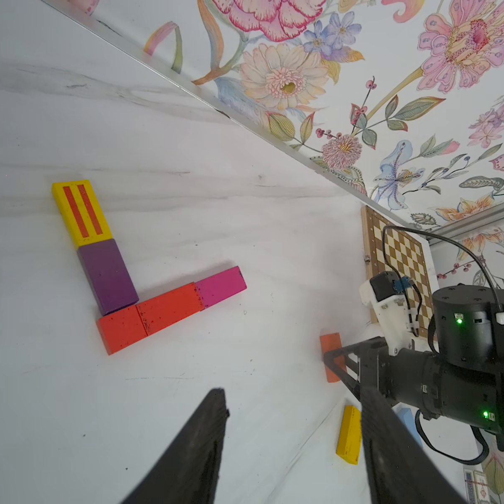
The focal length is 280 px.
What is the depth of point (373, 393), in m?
0.090
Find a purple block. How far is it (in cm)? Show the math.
Pixel: (100, 258)
Edges: (95, 242), (121, 309)
Apparent size = √((121 - 95)² + (309 - 242)²) = 72 px
Physical size ≈ 6.0 cm
Depth = focal length · physical size / apparent size = 280 · 6.0 / 72 = 23.3 cm
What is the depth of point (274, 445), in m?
0.313
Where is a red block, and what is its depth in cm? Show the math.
Pixel: (170, 307)
Edges: (164, 293), (175, 322)
Apparent size = √((175 - 164)² + (322 - 293)²) = 31 px
Physical size ≈ 2.9 cm
Depth = focal length · physical size / apparent size = 280 · 2.9 / 31 = 26.2 cm
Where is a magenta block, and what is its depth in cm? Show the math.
Pixel: (224, 284)
Edges: (200, 295), (243, 278)
Apparent size = √((243 - 200)² + (295 - 278)²) = 46 px
Physical size ≈ 5.5 cm
Depth = focal length · physical size / apparent size = 280 · 5.5 / 46 = 33.5 cm
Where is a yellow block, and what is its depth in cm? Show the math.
Pixel: (84, 217)
Edges: (69, 182), (94, 242)
Apparent size = √((94 - 69)² + (242 - 182)²) = 65 px
Physical size ≈ 5.6 cm
Depth = focal length · physical size / apparent size = 280 · 5.6 / 65 = 24.1 cm
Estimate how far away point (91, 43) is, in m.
0.328
